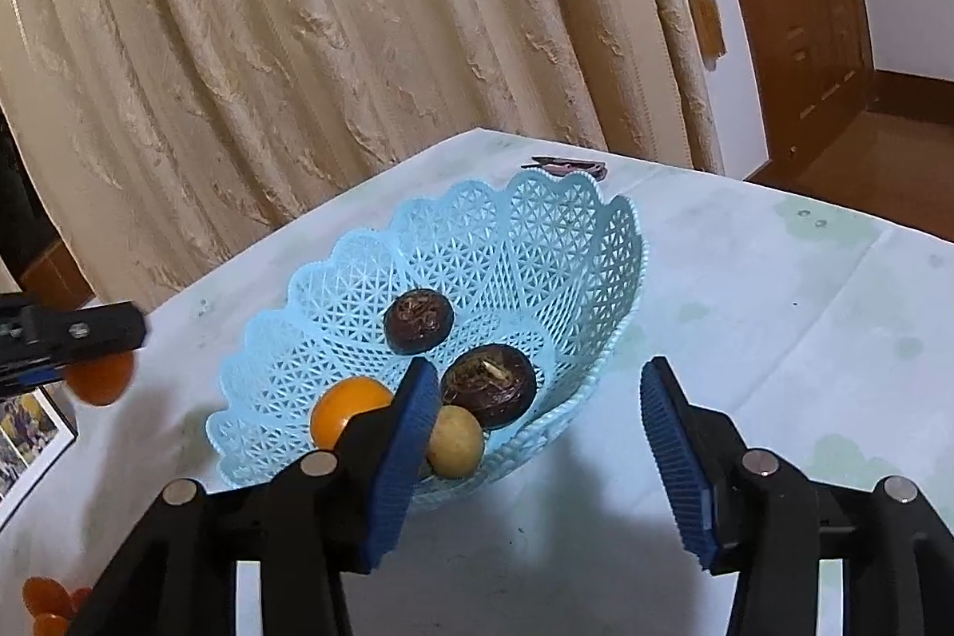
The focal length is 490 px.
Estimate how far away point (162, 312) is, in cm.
42.6
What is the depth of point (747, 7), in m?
1.230
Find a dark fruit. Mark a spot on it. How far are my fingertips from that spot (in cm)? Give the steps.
Where the fingertips would meet: pixel (539, 382), depth: about 12.9 cm
Dark fruit: pixel (489, 380), depth: about 19.0 cm
Ahead = object depth - fingertip depth = 19.0 - 12.9 = 6.1 cm
Right of the fingertips: about -1.9 cm
Down from the fingertips: about 1.7 cm
Straight-line distance = sqrt(ahead^2 + right^2 + down^2) = sqrt(6.1^2 + (-1.9)^2 + 1.7^2) = 6.6 cm
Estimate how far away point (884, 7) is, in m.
1.574
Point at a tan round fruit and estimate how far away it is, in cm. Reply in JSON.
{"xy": [458, 442], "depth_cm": 16.5}
